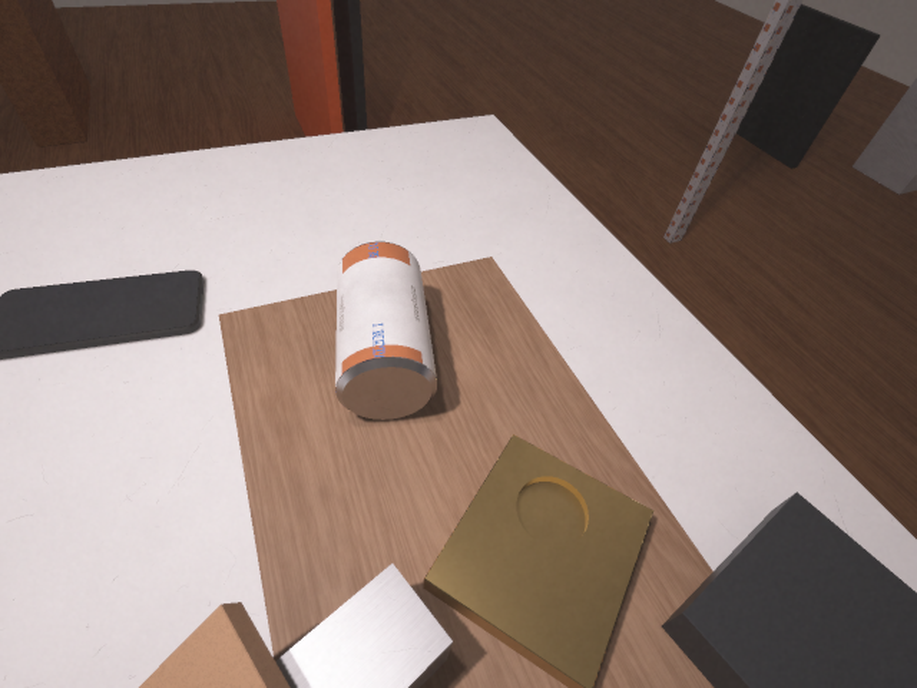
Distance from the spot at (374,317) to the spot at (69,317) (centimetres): 24.7
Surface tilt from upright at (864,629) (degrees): 90
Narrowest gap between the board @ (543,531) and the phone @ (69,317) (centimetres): 25.3
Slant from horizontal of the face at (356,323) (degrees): 33
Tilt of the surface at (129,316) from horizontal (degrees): 0
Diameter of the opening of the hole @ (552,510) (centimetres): 4.4
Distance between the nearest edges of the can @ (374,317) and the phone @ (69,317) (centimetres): 11.1
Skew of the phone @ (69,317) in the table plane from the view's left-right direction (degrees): 16
